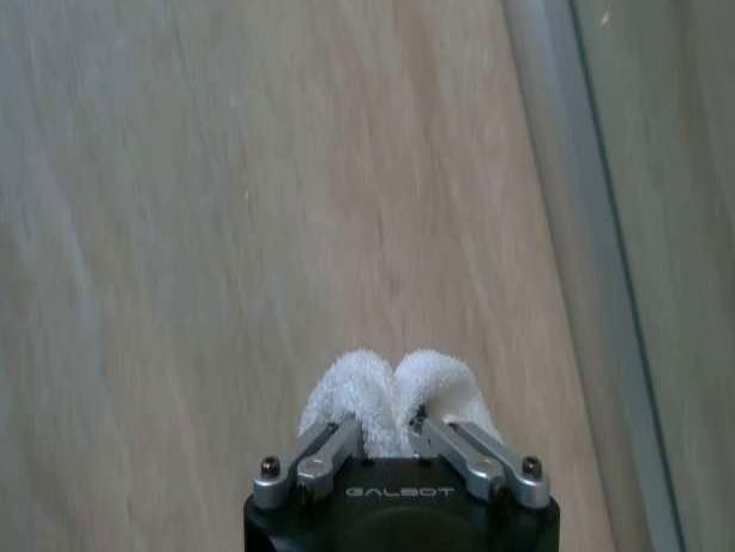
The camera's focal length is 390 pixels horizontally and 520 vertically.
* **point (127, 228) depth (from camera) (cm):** 25
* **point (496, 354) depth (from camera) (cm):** 28
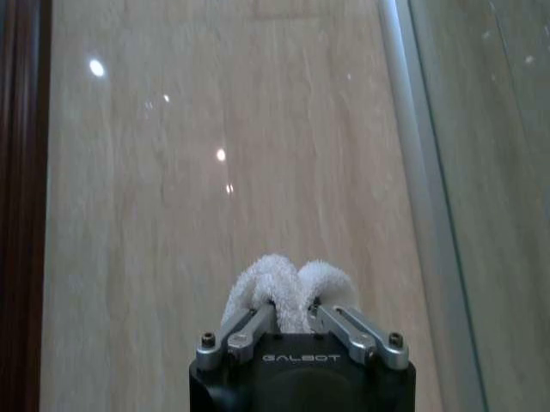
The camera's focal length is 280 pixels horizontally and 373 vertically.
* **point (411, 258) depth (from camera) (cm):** 37
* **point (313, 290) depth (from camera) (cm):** 18
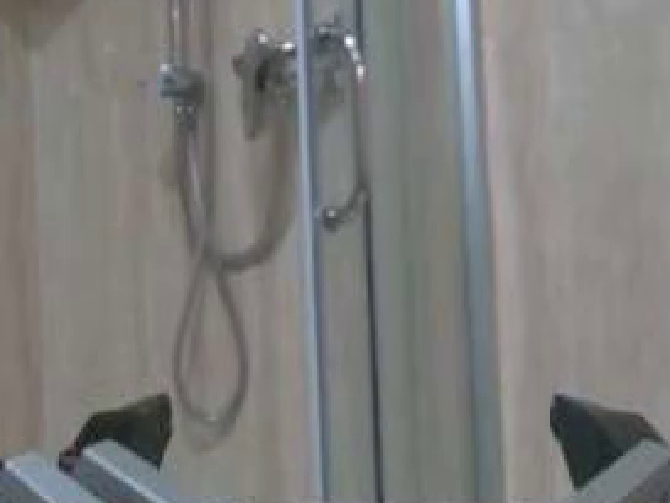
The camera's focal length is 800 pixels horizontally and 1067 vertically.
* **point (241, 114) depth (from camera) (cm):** 135
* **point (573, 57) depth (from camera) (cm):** 113
